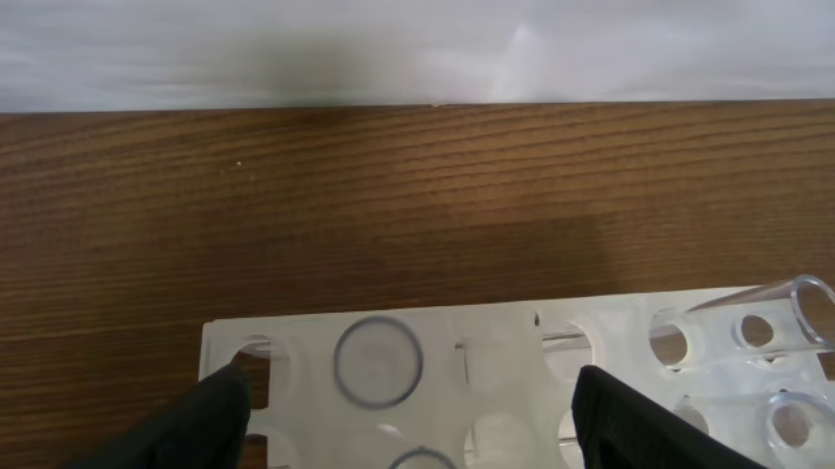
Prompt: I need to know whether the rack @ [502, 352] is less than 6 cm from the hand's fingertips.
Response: Yes.

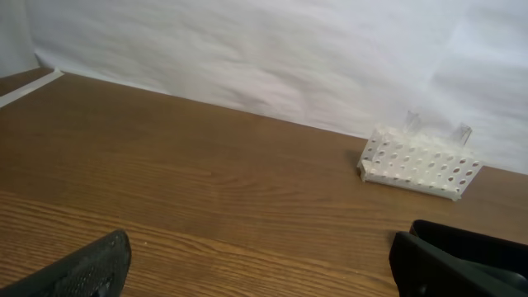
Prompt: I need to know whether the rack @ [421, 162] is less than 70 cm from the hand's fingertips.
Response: Yes.

